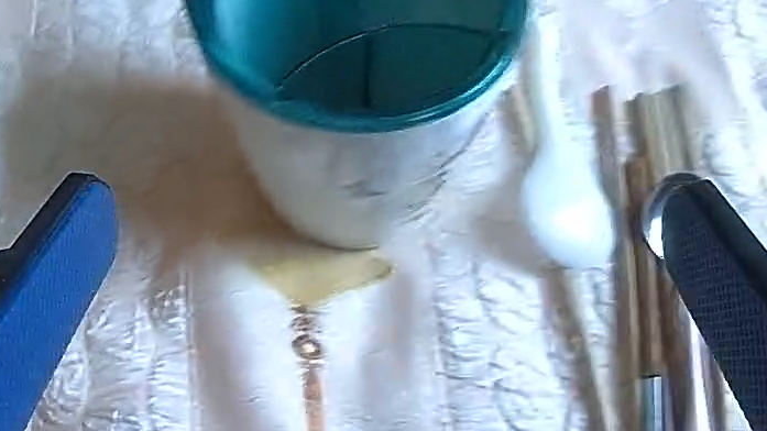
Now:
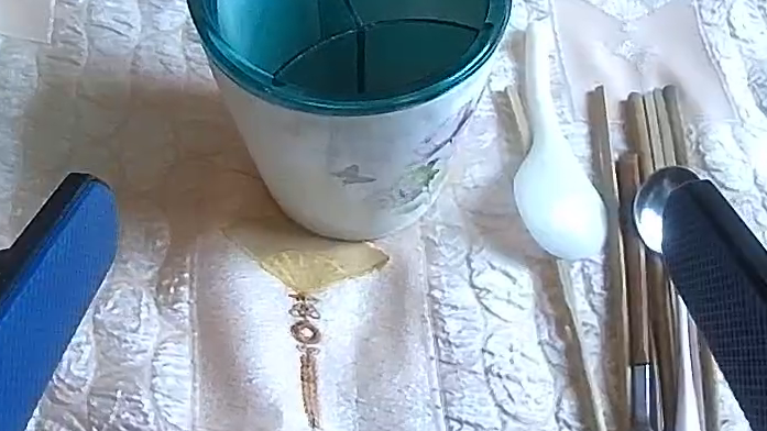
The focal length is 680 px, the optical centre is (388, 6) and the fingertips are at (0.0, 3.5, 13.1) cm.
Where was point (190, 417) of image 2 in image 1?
out of view
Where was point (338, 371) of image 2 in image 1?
[343, 388]
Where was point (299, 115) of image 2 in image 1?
[304, 130]
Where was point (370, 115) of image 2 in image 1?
[379, 132]
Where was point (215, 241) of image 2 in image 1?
[210, 251]
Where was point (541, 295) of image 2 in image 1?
[549, 306]
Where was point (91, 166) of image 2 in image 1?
[86, 167]
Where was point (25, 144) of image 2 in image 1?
[8, 148]
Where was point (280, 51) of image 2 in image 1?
[281, 57]
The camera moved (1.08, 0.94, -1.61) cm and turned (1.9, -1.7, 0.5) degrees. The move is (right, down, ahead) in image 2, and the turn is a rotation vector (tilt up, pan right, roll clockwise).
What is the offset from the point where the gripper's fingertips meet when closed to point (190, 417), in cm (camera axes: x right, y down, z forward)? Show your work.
Same point in image 1: out of view, so can't triangulate
Depth: about 22.6 cm
Right of the camera: about -7.8 cm
Down from the camera: about 16.3 cm
From the fingertips = (right, down, depth) - fingertips = (-7.8, 16.3, 22.6) - (0.0, 3.5, 13.1) = (-7.8, 12.8, 9.5) cm
Would closing now pinch that exact spot? no
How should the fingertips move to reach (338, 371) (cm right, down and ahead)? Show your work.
Same point in image 1: (343, 388)
Lens distortion: too large to triangulate
Depth: about 24.9 cm
Right of the camera: about -2.0 cm
Down from the camera: about 14.9 cm
From the fingertips = (right, down, depth) - fingertips = (-2.0, 14.9, 24.9) - (0.0, 3.5, 13.1) = (-2.0, 11.4, 11.8) cm
Would closing now pinch that exact spot? no
